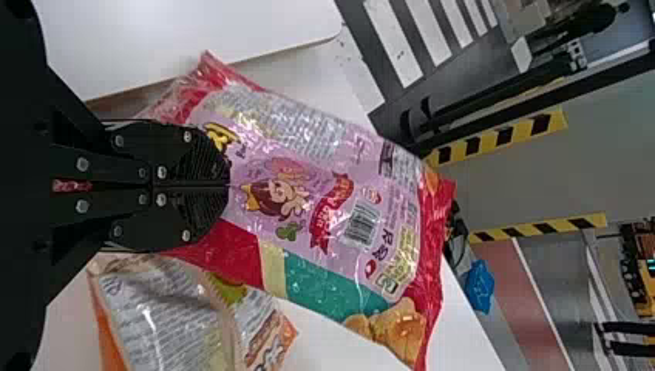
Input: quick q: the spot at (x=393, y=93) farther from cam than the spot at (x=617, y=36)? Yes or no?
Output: No.
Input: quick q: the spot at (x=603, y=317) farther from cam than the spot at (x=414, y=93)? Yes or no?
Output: Yes.
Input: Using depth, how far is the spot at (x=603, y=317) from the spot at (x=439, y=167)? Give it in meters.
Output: 5.01
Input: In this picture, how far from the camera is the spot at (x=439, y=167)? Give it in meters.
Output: 2.27
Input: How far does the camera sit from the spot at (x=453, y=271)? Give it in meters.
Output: 2.07
